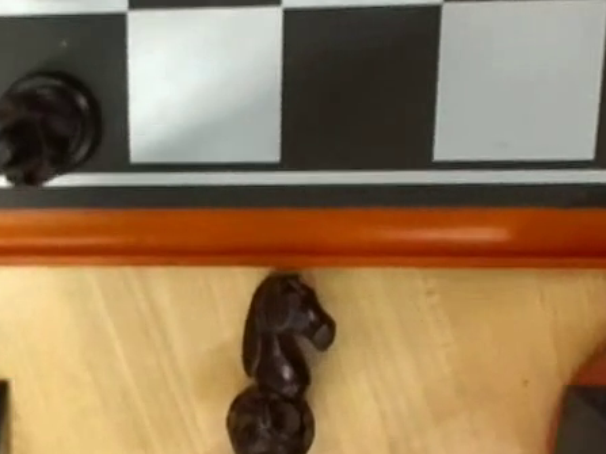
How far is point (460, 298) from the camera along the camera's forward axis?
0.30 metres

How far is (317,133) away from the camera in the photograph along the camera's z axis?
10.64 inches

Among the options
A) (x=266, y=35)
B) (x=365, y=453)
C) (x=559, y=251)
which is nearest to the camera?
(x=266, y=35)

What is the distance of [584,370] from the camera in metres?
0.31

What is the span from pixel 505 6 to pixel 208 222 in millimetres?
92

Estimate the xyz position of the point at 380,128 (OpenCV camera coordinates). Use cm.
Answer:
(1.9, -2.5, 27.1)

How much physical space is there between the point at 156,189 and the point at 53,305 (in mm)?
54

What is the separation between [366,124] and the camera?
0.889 feet

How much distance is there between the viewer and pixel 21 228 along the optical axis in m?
0.27

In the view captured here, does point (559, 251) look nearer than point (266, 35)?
No

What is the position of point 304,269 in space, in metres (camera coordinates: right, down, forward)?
(0.000, 0.012, 0.297)

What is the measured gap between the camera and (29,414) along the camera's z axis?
0.30 metres

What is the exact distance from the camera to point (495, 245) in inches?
11.26

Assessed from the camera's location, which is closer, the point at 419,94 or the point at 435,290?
the point at 419,94

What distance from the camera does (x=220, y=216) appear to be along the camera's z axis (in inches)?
10.85

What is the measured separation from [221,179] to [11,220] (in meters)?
0.06

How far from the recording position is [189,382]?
30.0cm

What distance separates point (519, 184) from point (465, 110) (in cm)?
2.5

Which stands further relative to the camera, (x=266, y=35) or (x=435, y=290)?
(x=435, y=290)

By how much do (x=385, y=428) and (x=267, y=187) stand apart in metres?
0.09

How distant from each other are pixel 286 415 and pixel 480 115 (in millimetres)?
95

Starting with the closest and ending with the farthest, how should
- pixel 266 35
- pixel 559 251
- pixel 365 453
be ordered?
pixel 266 35 → pixel 559 251 → pixel 365 453

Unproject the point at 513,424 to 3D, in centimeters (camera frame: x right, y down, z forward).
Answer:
(6.1, 6.0, 31.1)
